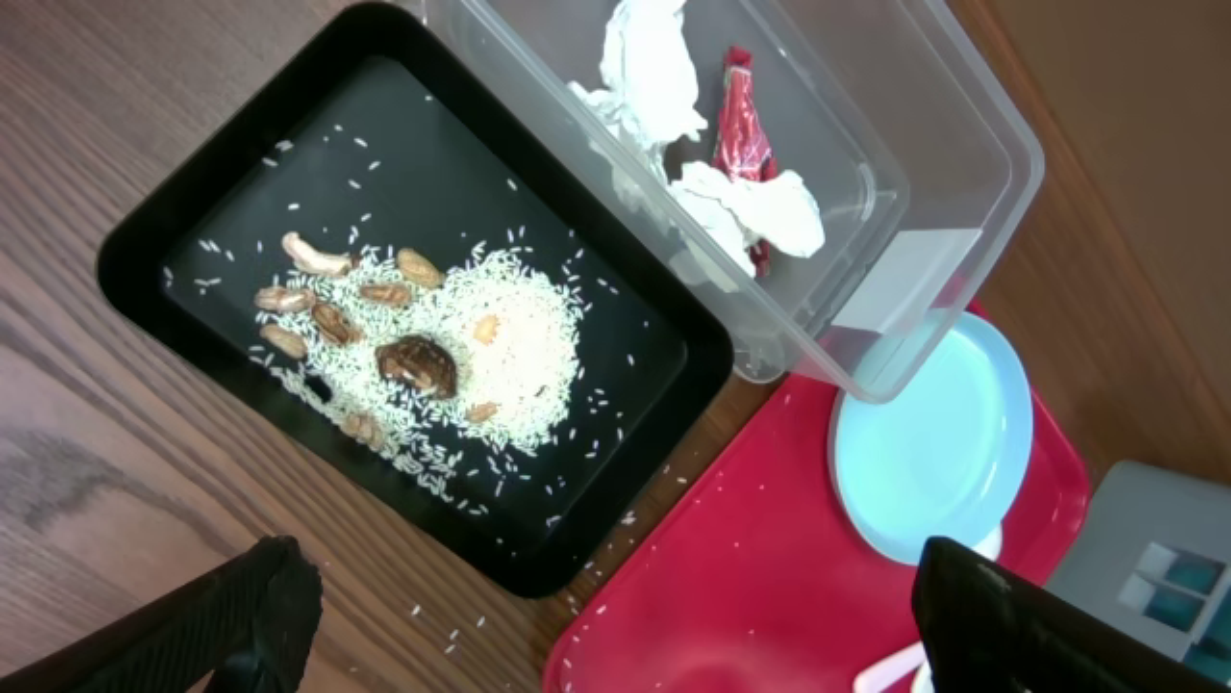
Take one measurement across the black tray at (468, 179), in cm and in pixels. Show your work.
Real size ≈ 27.2 cm
Edges: (228, 125), (619, 513)
Apparent size = √((619 − 228)² + (513 − 125)²) = 551 px
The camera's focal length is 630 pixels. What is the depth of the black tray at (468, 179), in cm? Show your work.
Depth = focal length × real size / apparent size = 630 × 27.2 / 551 = 31.1 cm
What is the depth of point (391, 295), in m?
0.33
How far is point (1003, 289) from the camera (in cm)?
48.4
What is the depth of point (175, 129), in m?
0.29
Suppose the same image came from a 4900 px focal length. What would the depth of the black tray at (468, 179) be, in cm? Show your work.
Depth = focal length × real size / apparent size = 4900 × 27.2 / 551 = 241.9 cm
